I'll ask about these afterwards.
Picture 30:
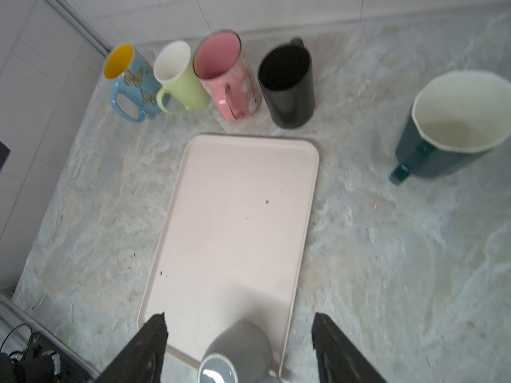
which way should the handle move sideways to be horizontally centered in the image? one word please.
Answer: left
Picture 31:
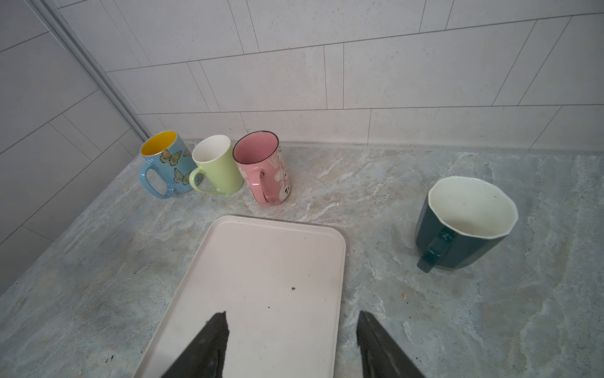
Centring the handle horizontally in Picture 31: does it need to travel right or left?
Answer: left
